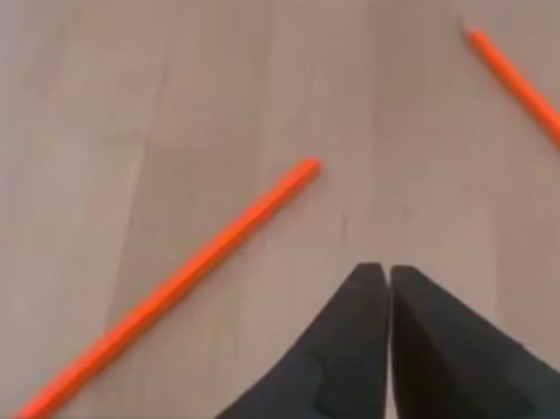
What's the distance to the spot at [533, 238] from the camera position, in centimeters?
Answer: Maybe 24.1 cm.
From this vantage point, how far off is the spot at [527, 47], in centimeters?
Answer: Around 29.0 cm.
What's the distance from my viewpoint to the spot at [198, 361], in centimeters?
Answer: Roughly 22.4 cm.
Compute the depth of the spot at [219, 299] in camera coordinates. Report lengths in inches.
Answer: 9.2 in.
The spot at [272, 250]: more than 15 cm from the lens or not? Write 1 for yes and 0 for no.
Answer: 1
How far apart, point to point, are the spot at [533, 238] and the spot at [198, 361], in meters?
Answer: approx 0.135 m
